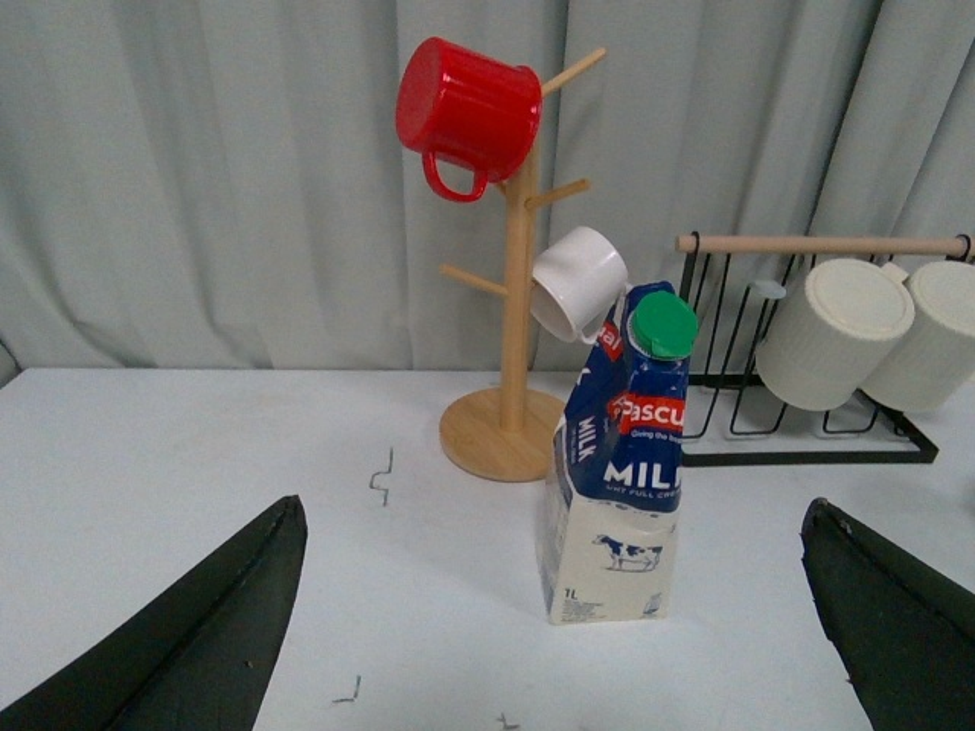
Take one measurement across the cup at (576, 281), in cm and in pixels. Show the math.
True size ≈ 8.5 cm
Opposite edges: (547, 330), (603, 237)
Apparent size = √((603 − 547)² + (330 − 237)²) = 109 px
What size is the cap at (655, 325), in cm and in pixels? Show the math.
True size ≈ 3.0 cm
Opposite edges: (631, 325), (696, 325)
Apparent size = 696 − 631 = 65 px
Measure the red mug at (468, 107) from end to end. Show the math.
True size ≈ 8.2 cm
Opposite edges: (440, 194), (485, 57)
Apparent size = √((485 − 440)² + (194 − 57)²) = 144 px
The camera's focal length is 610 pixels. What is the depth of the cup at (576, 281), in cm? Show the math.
Distance from the camera = focal length × true size ÷ apparent size = 610 × 8.5 ÷ 109 = 47.6 cm
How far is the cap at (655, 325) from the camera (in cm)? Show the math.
Distance from the camera = focal length × true size ÷ apparent size = 610 × 3.0 ÷ 65 = 28.2 cm
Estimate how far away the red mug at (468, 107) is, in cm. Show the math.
Distance from the camera = focal length × true size ÷ apparent size = 610 × 8.2 ÷ 144 = 34.7 cm
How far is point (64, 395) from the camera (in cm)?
58.5
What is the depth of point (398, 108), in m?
0.382
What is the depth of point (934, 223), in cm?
53.3
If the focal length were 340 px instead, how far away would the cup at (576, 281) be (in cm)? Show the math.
Distance from the camera = focal length × true size ÷ apparent size = 340 × 8.5 ÷ 109 = 26.5 cm
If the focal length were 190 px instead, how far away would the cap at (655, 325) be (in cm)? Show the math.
Distance from the camera = focal length × true size ÷ apparent size = 190 × 3.0 ÷ 65 = 8.8 cm
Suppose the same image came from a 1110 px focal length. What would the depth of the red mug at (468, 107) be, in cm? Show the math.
Distance from the camera = focal length × true size ÷ apparent size = 1110 × 8.2 ÷ 144 = 63.2 cm
